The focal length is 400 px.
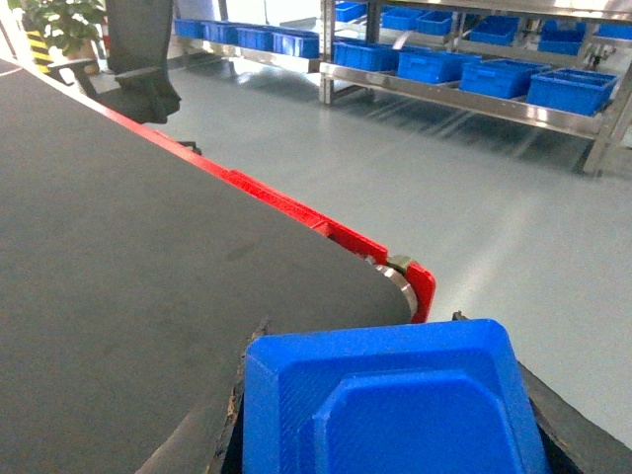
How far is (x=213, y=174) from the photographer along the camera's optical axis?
60.8 cm

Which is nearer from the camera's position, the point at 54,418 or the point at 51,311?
the point at 54,418

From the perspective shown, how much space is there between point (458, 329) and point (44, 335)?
1.298 feet

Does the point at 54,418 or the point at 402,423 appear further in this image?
the point at 54,418

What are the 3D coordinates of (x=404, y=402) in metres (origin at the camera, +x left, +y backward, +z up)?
(-0.012, -0.062, -0.024)

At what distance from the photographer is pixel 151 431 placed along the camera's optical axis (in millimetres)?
286

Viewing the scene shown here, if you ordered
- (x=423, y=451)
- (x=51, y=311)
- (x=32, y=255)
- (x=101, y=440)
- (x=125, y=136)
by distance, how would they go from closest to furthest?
1. (x=423, y=451)
2. (x=101, y=440)
3. (x=51, y=311)
4. (x=32, y=255)
5. (x=125, y=136)

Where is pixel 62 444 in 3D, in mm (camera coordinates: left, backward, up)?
(182, -275, -137)

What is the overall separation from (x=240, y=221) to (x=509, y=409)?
0.46 m

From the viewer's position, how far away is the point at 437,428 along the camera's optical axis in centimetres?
6.1

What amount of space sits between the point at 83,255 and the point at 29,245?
73 mm

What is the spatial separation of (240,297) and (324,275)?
8.9cm

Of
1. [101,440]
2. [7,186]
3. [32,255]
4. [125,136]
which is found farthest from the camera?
[125,136]

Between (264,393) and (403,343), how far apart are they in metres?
0.03

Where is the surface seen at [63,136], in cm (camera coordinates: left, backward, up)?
(48.6, -73.5, 20.6)

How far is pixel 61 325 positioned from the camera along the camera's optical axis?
1.185 ft

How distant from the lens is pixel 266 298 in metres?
0.39

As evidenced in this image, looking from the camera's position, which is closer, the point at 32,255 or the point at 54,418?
the point at 54,418

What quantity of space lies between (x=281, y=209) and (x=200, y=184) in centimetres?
14.5

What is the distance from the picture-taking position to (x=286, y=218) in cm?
50.2

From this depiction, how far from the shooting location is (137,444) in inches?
10.92

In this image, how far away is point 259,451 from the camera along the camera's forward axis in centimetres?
6.1

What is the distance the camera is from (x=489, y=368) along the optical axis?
6.6 centimetres
